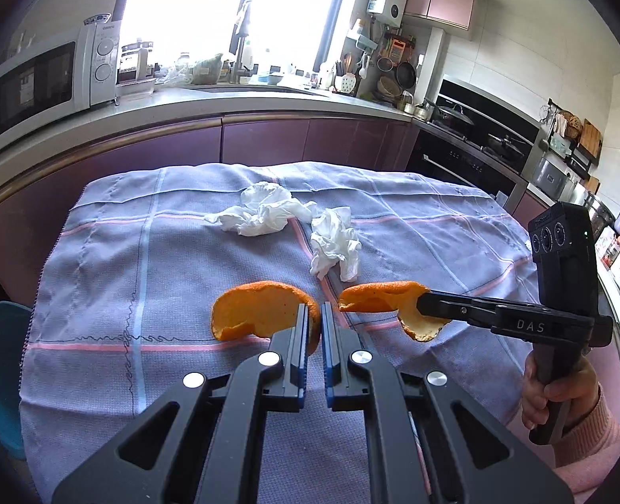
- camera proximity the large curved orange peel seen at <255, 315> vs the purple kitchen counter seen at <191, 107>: The large curved orange peel.
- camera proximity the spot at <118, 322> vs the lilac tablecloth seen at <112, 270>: The spot at <118, 322>.
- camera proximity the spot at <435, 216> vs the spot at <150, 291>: The spot at <150, 291>.
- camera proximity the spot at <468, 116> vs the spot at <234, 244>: The spot at <234, 244>.
